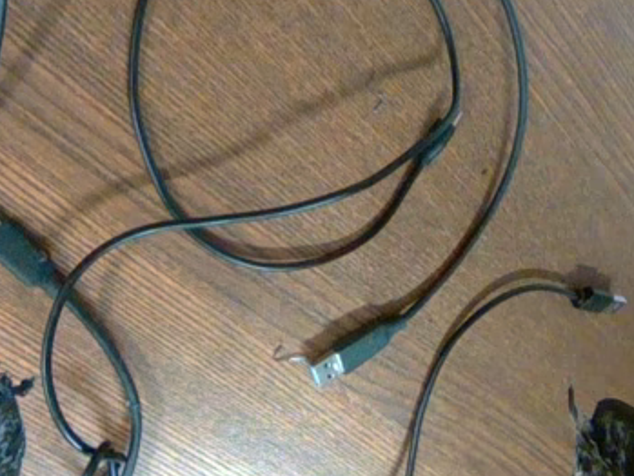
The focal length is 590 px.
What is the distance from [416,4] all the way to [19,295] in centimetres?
20.3

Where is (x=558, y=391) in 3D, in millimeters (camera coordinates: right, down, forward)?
(134, 85, 330)

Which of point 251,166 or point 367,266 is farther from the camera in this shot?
point 367,266

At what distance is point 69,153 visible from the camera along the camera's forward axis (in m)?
0.212

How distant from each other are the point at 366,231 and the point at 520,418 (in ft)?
0.472

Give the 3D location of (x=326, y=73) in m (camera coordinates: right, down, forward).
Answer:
(0.004, -0.070, 0.248)

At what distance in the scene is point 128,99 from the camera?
218mm

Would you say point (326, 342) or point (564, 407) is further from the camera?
point (564, 407)

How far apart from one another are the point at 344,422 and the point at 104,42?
191mm

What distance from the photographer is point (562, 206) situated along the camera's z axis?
0.313 metres

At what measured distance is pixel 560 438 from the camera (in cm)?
33.5

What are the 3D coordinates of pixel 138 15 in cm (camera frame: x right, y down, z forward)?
(-6.6, -8.2, 21.4)

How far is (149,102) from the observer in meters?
0.221

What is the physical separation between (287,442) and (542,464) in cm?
15.8

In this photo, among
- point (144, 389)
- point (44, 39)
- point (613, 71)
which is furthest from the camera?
point (613, 71)

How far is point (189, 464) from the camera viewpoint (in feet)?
0.812

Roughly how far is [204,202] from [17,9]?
94 millimetres

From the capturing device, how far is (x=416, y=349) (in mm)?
286

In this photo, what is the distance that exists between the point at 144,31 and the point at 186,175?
0.056 metres

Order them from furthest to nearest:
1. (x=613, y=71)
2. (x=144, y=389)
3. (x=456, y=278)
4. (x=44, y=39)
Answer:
(x=613, y=71), (x=456, y=278), (x=144, y=389), (x=44, y=39)

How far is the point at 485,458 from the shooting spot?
1.033 ft

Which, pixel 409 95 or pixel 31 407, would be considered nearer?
pixel 31 407

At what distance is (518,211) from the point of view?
0.301m
